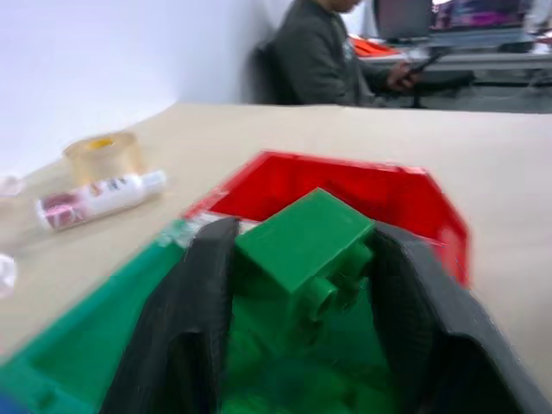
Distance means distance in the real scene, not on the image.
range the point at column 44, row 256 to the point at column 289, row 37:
888 mm
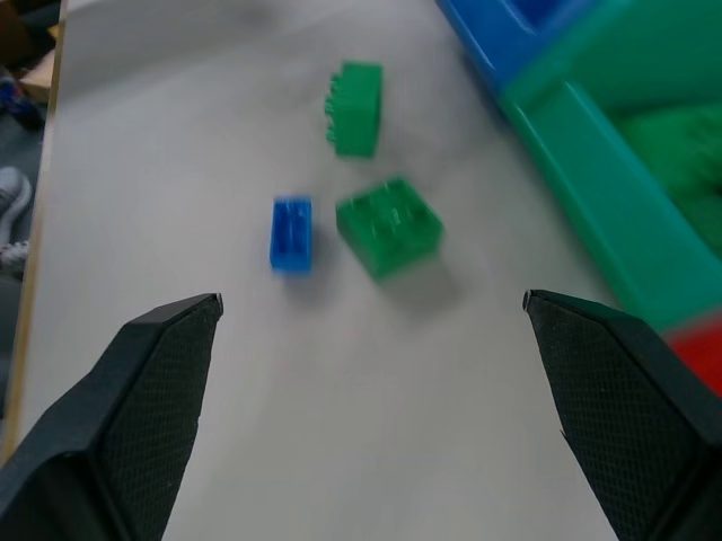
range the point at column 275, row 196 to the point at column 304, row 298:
57 mm
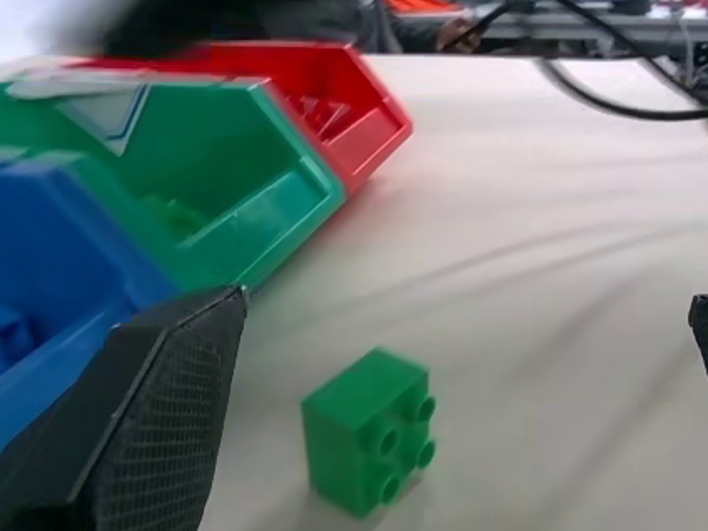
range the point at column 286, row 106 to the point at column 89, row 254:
143 mm
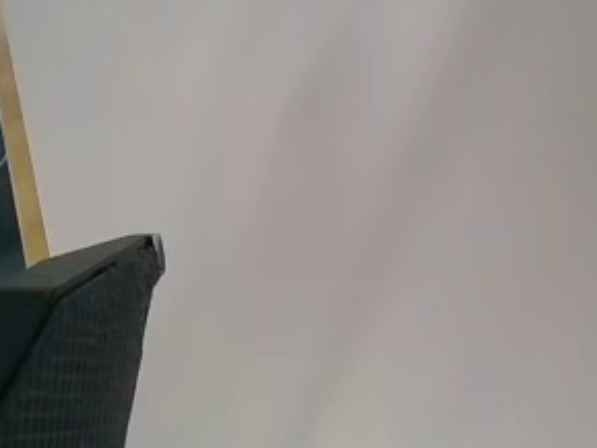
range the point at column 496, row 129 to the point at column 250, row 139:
62 mm
